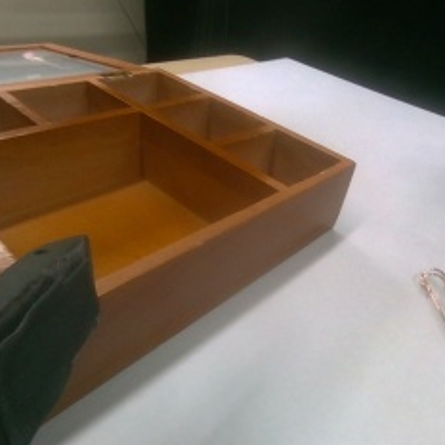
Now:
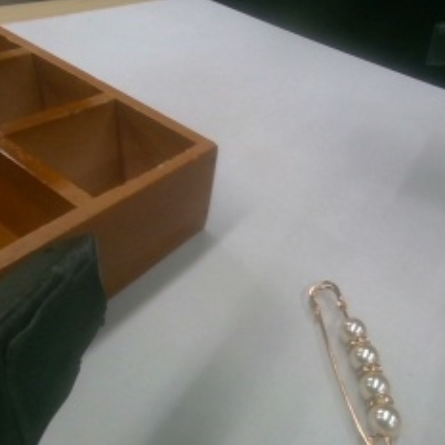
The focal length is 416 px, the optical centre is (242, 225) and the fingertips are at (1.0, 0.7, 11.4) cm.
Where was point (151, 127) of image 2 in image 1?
[304, 149]
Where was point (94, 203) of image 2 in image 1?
[289, 190]
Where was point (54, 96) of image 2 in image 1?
[220, 127]
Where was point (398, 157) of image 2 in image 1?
out of view
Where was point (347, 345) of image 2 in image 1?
out of view
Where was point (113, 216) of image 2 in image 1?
[294, 202]
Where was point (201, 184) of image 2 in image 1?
[341, 191]
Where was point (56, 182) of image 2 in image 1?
[261, 176]
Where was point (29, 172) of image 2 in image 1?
[242, 169]
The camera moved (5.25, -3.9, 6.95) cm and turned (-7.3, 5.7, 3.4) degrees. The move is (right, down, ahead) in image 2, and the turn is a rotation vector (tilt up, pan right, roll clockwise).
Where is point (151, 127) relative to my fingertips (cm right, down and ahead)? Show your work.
In image 1: (304, 149)
Lens distortion: small
Corrected for the turn = (304, 149) rotated by (7.3, -5.7, -3.4) degrees = (257, 91)
Parallax in x = 257 - 151 = 106 px
Pixels from centre = 257 - 242 = 15 px
Depth = (focal length * move right - pixels from centre * move ahead) / parallax = (416 * 5.25 - 15 * 6.95) / 106 = (2184 - 104.25) / 106 = 2079.75 / 106 = 19.6 cm
Right of the camera = (x - centre x) * depth / focal length = (151 - 242) * 19.6 / 416 = -4.3 cm
Down from the camera = (y - centre y) * depth / focal length = (127 - 225) * 19.6 / 416 = -4.6 cm
From the fingertips = (right, down, depth) - fingertips = (-4.3, -4.6, 19.6) - (1.0, 0.7, 11.4) = (-5.3, -5.3, 8.2) cm
Would the fingertips close on that exact spot? no
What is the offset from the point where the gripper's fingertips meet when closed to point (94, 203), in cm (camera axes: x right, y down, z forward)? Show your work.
In image 1: (289, 190)
Lens distortion: small
Corrected for the turn = (289, 190) rotated by (7.3, -5.7, -3.4) degrees = (244, 135)
Parallax in x = 244 - 94 = 150 px
Pixels from centre = 244 - 242 = 2 px
Depth = (focal length * move right - pixels from centre * move ahead) / parallax = (416 * 5.25 - 2 * 6.95) / 150 = (2184 - 13.9) / 150 = 2170.1 / 150 = 14.5 cm
Right of the camera = (x - centre x) * depth / focal length = (94 - 242) * 14.5 / 416 = -5.2 cm
Down from the camera = (y - centre y) * depth / focal length = (203 - 225) * 14.5 / 416 = -0.8 cm
From the fingertips = (right, down, depth) - fingertips = (-5.2, -0.8, 14.5) - (1.0, 0.7, 11.4) = (-6.2, -1.5, 3.1) cm
Would the fingertips close on that exact spot? no
